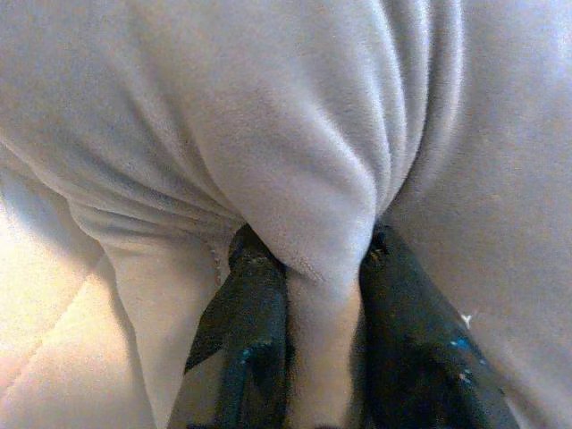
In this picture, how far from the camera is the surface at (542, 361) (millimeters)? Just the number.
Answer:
82
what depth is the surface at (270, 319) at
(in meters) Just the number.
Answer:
0.063
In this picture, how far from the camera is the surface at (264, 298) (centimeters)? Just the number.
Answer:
6.5
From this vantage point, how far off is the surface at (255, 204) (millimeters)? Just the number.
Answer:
70
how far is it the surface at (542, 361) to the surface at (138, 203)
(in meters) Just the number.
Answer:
0.102
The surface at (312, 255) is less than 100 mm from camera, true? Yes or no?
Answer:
yes
